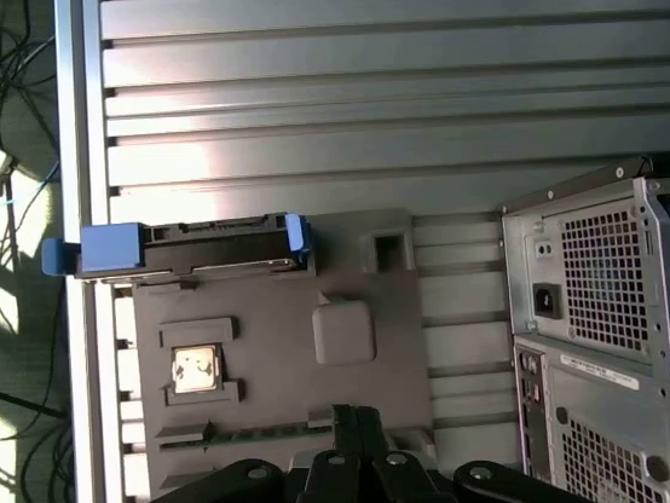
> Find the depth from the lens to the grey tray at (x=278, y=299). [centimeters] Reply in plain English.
I'd estimate 36.6 cm.
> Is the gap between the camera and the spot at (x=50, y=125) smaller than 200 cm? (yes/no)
yes
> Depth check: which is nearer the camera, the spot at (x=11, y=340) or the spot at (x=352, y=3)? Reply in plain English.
The spot at (x=352, y=3) is closer to the camera.
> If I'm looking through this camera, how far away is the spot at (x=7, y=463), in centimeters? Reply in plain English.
114.7 cm.
